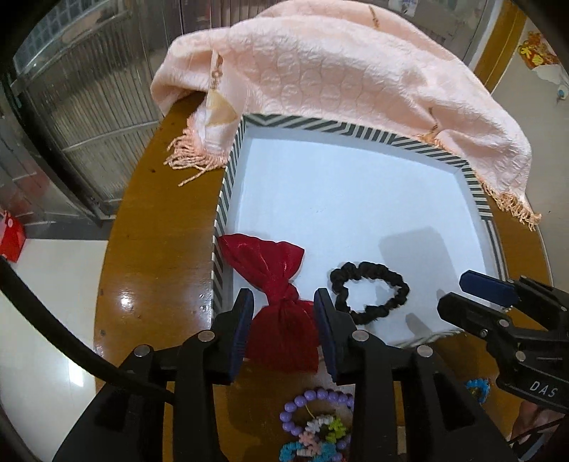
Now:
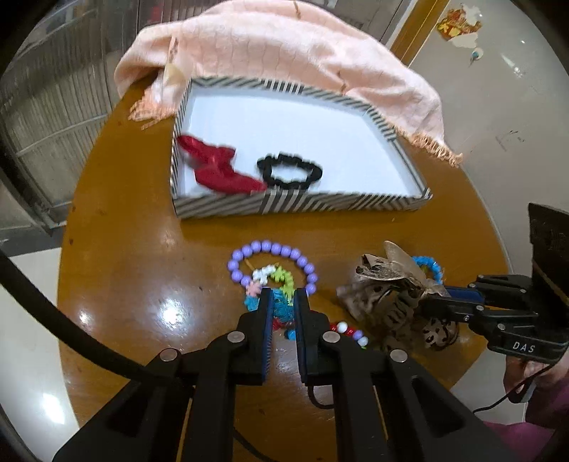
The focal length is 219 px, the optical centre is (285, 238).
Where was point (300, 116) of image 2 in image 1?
[388, 179]
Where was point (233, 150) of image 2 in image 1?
[300, 251]
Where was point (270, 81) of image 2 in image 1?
[354, 125]
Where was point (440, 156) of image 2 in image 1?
[521, 220]
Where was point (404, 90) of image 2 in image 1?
[501, 141]
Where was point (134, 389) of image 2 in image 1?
on the gripper
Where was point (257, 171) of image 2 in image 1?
[328, 284]
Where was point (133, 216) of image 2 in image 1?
[170, 327]
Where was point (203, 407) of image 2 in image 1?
on the gripper
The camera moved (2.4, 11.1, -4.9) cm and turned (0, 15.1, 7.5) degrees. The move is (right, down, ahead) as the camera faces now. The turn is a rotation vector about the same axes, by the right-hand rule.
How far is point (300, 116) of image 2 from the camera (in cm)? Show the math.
Match in image 1: (388, 179)
Lens distortion: too large to triangulate
Depth ≈ 30.7 cm
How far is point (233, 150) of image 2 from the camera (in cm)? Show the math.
Match in image 1: (300, 251)
Lens distortion: too large to triangulate
Depth ≈ 22.6 cm
